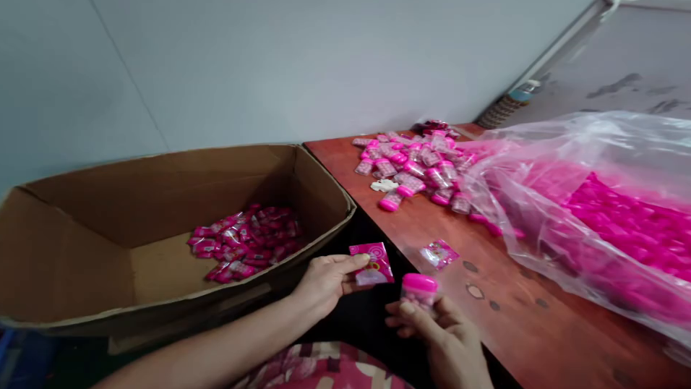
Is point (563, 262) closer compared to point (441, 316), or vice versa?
point (441, 316)

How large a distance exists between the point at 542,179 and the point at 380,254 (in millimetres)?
415

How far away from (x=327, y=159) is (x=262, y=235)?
41.9 centimetres

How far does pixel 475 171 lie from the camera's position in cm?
52.4

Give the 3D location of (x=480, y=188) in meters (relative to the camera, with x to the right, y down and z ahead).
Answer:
(0.288, -0.020, 0.512)

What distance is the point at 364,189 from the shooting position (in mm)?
528

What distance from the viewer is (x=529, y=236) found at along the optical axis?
48.4cm

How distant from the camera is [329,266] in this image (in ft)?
1.005

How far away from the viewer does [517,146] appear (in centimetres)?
55.4

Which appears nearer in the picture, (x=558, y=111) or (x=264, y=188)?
(x=264, y=188)

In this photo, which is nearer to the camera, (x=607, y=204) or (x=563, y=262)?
(x=563, y=262)

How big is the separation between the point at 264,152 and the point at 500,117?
0.964 metres

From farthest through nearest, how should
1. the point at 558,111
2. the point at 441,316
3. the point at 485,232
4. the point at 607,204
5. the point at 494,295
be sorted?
the point at 558,111 > the point at 607,204 > the point at 485,232 > the point at 494,295 > the point at 441,316

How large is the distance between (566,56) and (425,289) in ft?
3.645

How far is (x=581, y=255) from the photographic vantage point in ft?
1.489

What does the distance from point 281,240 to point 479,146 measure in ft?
2.257

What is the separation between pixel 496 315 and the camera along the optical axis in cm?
38.7

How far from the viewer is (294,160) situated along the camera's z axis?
2.088ft

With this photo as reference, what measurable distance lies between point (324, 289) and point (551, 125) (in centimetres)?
65.9

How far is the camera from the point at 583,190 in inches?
20.96

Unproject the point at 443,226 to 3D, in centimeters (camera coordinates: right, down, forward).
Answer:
(20.3, 8.7, 50.0)

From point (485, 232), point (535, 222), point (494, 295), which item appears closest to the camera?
point (494, 295)

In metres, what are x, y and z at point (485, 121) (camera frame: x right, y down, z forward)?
(0.586, -0.412, 0.969)
